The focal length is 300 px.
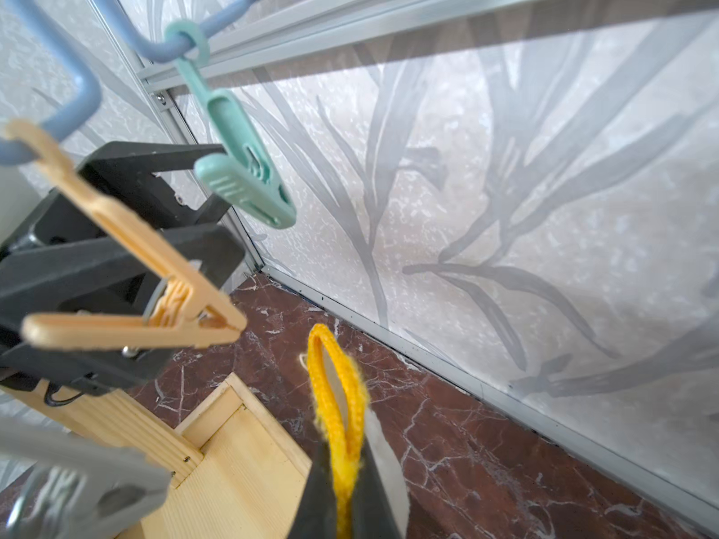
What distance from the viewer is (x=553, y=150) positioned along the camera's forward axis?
0.687 feet

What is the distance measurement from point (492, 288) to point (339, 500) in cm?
28.7

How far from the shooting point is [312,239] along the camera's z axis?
50.6 centimetres

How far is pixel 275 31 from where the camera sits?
240 millimetres

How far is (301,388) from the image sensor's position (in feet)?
1.48

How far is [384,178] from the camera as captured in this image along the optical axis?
320 millimetres

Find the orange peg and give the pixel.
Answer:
(175, 304)

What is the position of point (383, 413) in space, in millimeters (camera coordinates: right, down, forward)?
(30, 176, 398)

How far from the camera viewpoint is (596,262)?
23.7 centimetres

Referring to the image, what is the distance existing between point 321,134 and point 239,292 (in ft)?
1.41

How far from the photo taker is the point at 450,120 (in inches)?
9.46

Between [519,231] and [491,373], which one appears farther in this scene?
[491,373]

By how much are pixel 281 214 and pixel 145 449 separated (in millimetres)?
381

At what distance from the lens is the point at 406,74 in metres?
0.24

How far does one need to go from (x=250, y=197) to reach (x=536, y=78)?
18.9 cm

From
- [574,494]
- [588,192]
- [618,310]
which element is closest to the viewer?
[588,192]

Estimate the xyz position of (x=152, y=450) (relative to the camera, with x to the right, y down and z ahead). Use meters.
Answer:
(-0.248, 0.202, 0.346)

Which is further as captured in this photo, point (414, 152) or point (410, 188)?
point (410, 188)
